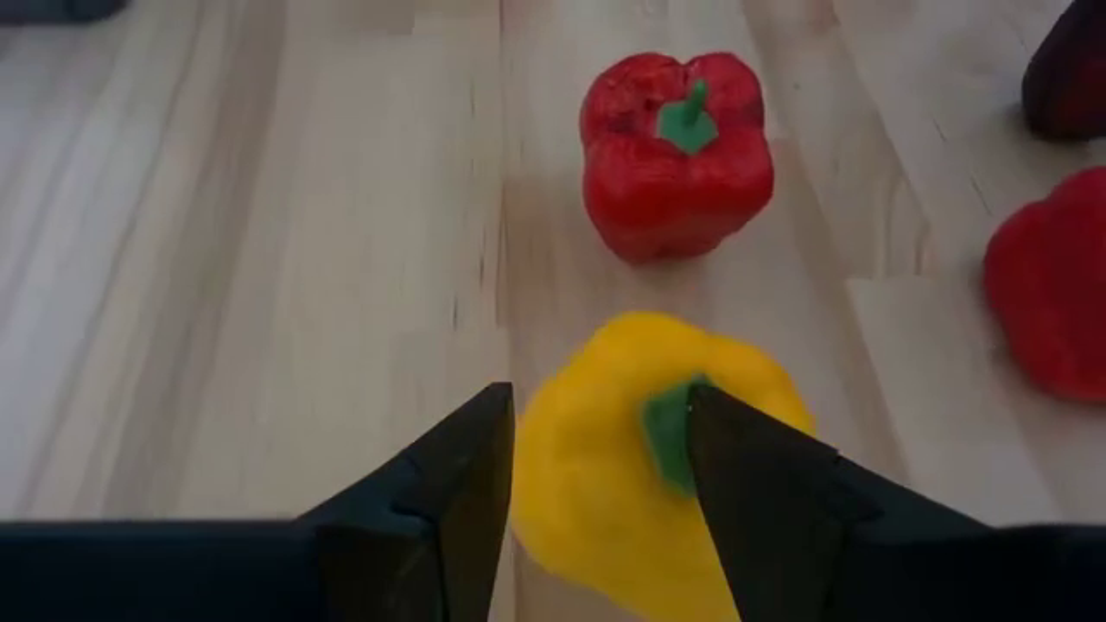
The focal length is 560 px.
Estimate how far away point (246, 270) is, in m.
0.229
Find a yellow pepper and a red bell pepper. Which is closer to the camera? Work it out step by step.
Yellow pepper: pixel (609, 524), depth ≈ 11.9 cm
Red bell pepper: pixel (1046, 249), depth ≈ 19.5 cm
Depths: 11.9 < 19.5
Answer: yellow pepper
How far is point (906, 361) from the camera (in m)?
0.214
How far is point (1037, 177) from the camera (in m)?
0.256
